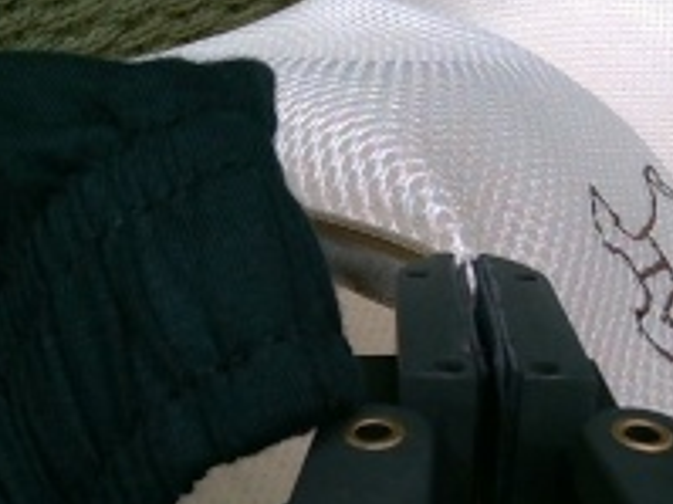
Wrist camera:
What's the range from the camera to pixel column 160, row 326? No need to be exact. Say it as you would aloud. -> nine centimetres
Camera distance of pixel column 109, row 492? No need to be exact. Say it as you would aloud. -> nine centimetres
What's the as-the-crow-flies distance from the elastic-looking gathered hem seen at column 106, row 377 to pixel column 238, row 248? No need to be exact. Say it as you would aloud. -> two centimetres
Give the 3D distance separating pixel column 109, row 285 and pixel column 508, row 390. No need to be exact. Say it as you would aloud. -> five centimetres
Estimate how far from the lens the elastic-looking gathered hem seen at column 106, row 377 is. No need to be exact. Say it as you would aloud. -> nine centimetres
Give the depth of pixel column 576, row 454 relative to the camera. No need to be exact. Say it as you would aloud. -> seven centimetres
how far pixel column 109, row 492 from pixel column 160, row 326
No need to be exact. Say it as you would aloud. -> two centimetres
